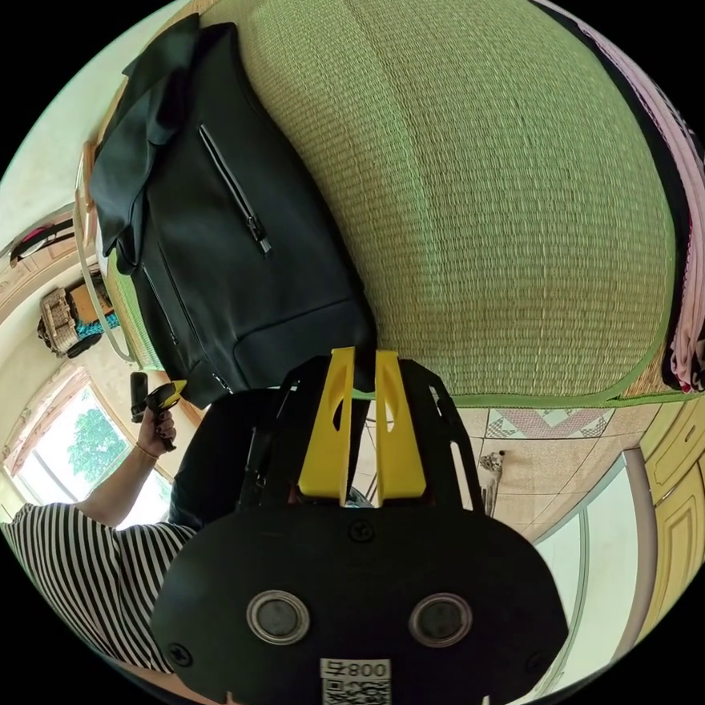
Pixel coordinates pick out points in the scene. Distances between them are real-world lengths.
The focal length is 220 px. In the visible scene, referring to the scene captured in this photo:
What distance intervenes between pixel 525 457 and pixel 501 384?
1627 mm

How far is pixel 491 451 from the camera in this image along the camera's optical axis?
1341 mm

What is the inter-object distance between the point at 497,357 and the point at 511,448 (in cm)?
153.9

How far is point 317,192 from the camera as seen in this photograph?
20.5 centimetres

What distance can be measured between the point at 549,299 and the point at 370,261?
7.34 inches

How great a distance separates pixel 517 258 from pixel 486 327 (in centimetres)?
7.5

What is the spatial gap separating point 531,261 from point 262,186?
11.90 inches

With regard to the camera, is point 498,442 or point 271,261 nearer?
point 271,261

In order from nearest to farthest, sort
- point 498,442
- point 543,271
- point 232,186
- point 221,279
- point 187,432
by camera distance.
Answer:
point 543,271
point 232,186
point 221,279
point 498,442
point 187,432

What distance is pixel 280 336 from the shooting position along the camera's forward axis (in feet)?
1.031

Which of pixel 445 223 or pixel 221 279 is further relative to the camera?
pixel 221 279

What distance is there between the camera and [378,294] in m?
0.242

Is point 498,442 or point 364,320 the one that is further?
point 498,442

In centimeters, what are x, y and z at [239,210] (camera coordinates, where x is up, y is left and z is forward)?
(19.1, 15.5, 24.8)

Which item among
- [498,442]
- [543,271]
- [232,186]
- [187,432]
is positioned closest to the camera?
[543,271]

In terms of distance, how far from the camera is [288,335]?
1.012ft

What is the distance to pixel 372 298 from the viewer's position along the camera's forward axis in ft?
0.816

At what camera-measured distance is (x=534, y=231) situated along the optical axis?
0.462 ft

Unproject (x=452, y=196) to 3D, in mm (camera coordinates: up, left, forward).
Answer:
(137, -85, 158)

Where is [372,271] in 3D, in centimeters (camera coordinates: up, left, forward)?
(8.7, -2.1, 23.1)

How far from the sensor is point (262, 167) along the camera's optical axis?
0.203 meters

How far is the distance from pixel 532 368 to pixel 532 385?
2.3cm

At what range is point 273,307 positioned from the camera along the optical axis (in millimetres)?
300
